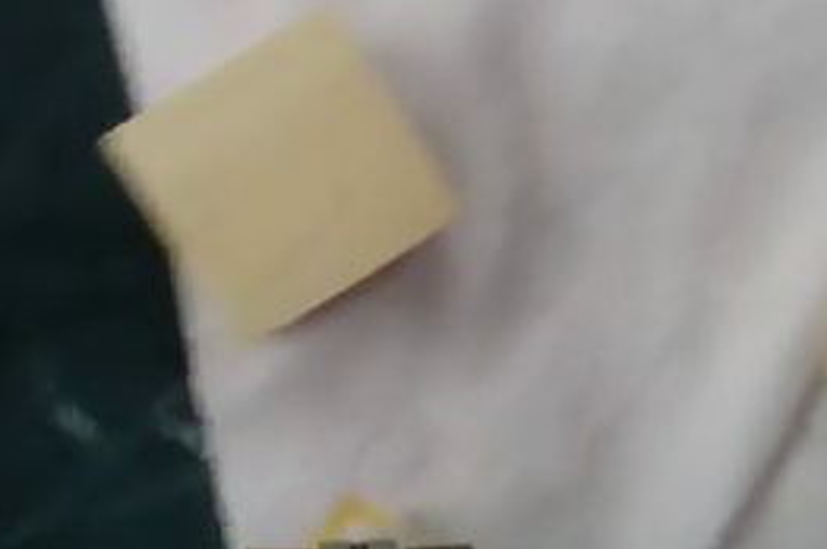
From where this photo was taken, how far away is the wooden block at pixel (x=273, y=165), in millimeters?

Roughly 322 mm.

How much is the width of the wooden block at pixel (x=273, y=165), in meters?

The wooden block at pixel (x=273, y=165): about 0.061 m.

